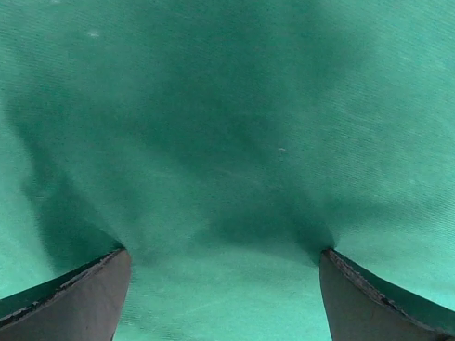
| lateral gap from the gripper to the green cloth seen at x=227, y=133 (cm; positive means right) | 0.3 |
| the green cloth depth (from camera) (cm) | 11.3 |
